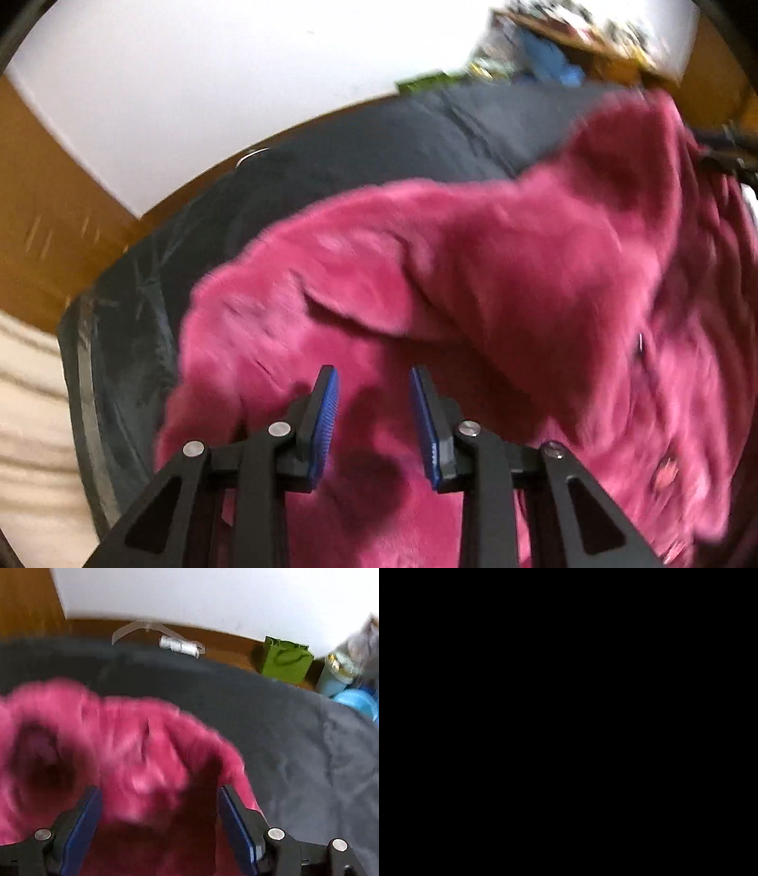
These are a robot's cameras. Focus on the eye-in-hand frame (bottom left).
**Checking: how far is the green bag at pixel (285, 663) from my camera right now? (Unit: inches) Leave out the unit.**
45.4

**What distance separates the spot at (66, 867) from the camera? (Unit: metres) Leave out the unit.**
0.055

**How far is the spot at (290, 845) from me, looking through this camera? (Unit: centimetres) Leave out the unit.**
6.6

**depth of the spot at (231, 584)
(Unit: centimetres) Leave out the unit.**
106.5

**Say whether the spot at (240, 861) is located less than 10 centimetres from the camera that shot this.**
yes

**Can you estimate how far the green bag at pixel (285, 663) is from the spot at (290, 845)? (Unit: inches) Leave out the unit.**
49.1

